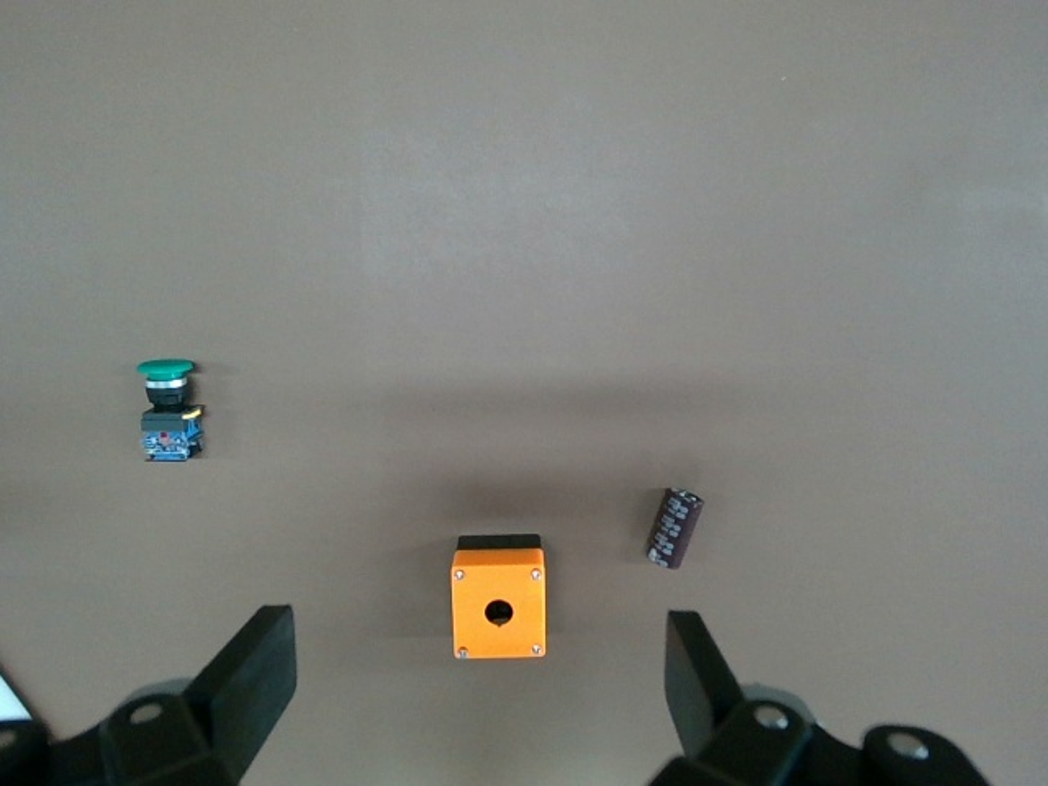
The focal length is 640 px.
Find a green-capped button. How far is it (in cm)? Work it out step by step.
Location: (166, 369)
Edge pixels: (138, 370), (189, 370)
Span in the image = 189 - 138 = 51 px
Physical span ≈ 3.7 cm
Distance from the camera = focal length × physical span / span in the image = 640 × 3.7 / 51 = 46.4 cm
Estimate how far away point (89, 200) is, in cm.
48.7
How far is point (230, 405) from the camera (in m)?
0.52
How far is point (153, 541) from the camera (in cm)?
53.9
